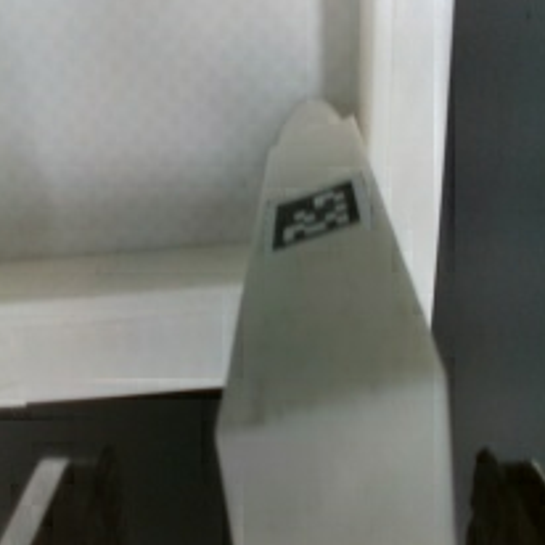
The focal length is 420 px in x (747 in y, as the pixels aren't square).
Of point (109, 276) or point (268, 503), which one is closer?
point (268, 503)

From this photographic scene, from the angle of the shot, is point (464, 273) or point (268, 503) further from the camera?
point (464, 273)

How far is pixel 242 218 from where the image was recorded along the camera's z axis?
0.630 feet

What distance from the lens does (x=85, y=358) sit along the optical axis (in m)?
0.177

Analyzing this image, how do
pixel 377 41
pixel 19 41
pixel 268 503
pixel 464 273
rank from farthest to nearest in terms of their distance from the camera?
pixel 464 273, pixel 19 41, pixel 377 41, pixel 268 503

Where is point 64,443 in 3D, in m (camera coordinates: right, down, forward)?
(-0.109, 0.050, 0.220)

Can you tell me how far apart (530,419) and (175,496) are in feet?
0.628

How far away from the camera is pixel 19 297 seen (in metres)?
0.175

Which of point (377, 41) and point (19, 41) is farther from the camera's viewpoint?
point (19, 41)

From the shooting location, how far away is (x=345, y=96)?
180 millimetres

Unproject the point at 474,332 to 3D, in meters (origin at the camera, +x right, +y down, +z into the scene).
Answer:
(0.101, 0.017, 0.210)

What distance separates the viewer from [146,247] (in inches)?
7.65

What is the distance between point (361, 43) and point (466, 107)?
55 millimetres

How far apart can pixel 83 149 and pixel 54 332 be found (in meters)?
0.046

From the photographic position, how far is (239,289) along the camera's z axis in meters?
0.174

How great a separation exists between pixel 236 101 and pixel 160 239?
51 millimetres

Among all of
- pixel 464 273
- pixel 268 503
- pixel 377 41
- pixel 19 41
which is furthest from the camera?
pixel 464 273

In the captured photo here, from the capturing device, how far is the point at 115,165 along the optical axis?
185 millimetres

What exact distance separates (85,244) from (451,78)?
168mm

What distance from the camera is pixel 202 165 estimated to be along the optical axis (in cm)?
18.6

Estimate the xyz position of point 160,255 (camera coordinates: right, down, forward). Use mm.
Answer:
(-52, -4, 191)

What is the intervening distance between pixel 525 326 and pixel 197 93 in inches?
6.75

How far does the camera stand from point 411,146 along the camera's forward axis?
0.525 feet
